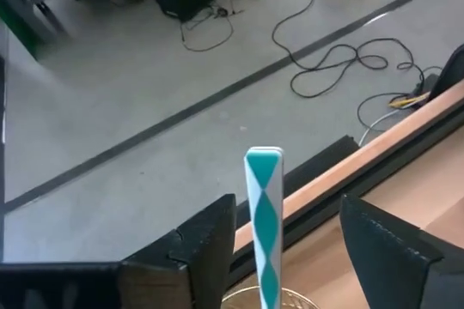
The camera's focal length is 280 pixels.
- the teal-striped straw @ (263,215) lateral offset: 10 millimeters left
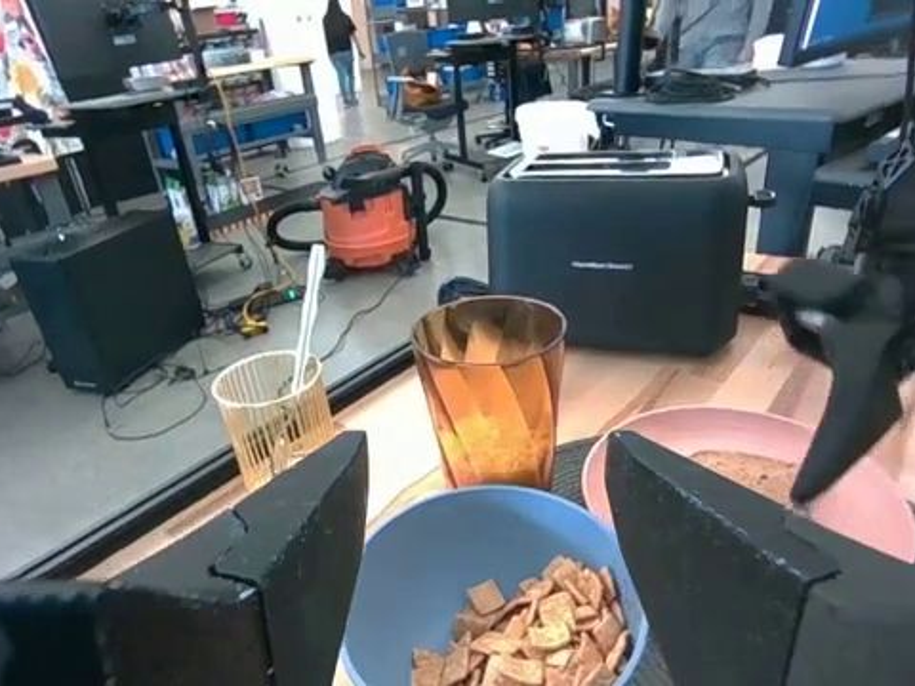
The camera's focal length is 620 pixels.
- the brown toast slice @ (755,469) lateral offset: 225 millimeters right
